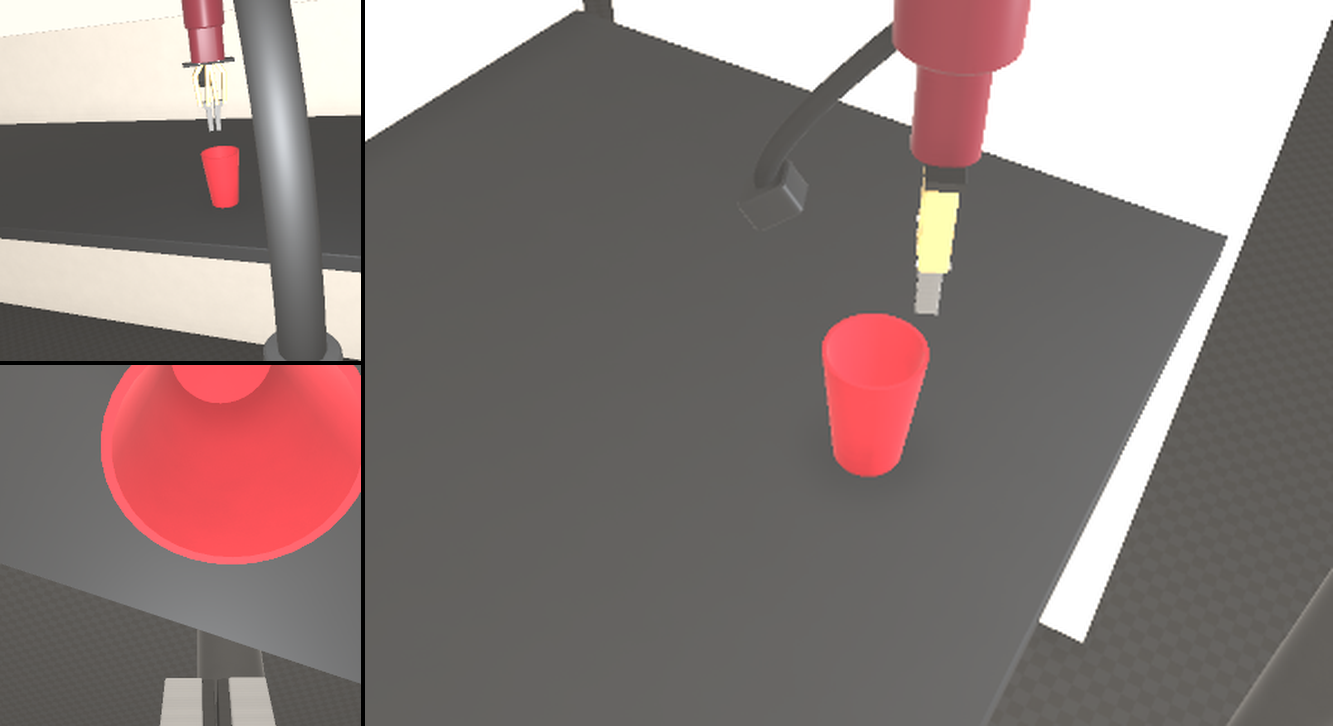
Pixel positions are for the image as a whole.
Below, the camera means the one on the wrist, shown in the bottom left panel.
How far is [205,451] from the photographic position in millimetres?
202

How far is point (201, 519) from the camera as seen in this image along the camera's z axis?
6.67 inches

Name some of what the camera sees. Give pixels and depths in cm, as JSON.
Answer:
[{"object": "cup", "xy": [237, 433], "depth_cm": 21.3}]

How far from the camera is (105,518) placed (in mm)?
284

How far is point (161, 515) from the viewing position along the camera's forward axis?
160 mm

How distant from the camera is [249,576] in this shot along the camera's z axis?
307 millimetres
